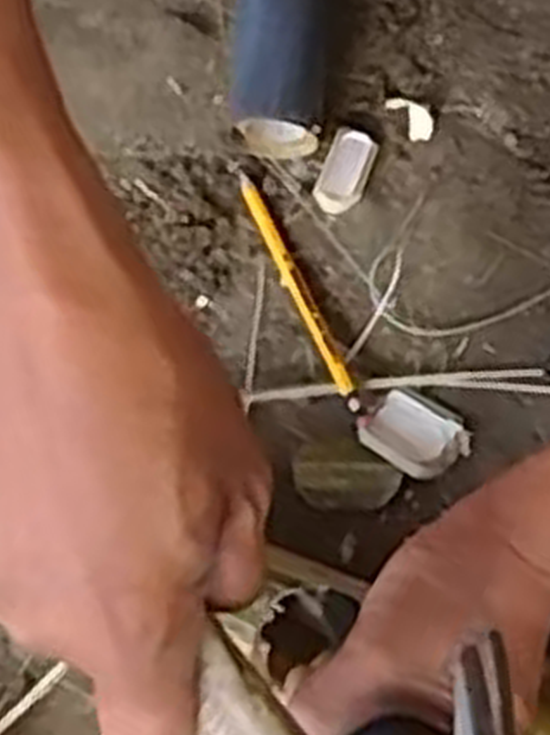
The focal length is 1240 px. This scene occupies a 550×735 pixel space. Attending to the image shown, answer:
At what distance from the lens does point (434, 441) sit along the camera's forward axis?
57.9 centimetres

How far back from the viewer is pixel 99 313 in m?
0.300

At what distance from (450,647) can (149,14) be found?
0.395 m

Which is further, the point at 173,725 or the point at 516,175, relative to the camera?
the point at 516,175

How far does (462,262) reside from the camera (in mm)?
607

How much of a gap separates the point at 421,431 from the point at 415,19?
221 mm

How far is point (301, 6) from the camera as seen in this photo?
1.987 feet

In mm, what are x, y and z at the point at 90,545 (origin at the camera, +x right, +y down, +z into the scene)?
(-43, 42, 304)

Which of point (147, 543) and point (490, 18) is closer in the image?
point (147, 543)

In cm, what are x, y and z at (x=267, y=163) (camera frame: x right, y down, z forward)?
(-0.4, -10.4, 62.9)

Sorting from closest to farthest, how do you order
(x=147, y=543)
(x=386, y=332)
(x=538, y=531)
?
1. (x=147, y=543)
2. (x=538, y=531)
3. (x=386, y=332)

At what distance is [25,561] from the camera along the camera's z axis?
0.310 metres

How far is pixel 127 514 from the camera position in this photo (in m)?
0.302

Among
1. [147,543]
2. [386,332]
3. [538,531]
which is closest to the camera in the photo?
[147,543]

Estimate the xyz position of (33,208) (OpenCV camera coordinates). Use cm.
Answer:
(-5.5, -3.7, 29.5)

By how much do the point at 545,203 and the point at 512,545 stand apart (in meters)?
0.258

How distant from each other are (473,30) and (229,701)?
1.394ft

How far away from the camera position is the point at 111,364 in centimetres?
30.1

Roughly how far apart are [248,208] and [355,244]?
5.7cm

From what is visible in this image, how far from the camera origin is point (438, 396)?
592 mm

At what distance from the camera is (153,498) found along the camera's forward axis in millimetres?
303

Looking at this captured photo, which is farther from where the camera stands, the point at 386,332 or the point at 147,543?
the point at 386,332

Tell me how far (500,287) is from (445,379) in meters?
0.054
